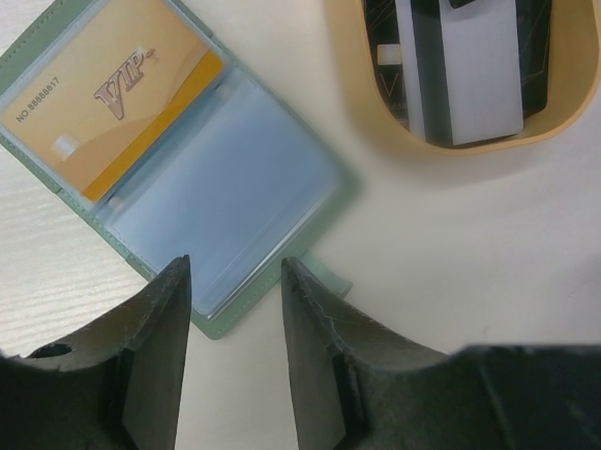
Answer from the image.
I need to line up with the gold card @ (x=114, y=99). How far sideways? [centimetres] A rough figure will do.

It's 5 centimetres to the left.

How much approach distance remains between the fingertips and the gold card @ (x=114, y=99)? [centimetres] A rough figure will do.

Still 8 centimetres.

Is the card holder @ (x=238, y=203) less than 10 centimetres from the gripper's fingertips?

yes

